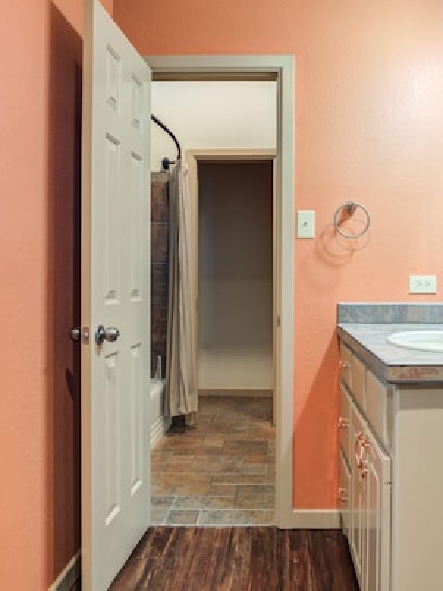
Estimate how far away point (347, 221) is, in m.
2.035
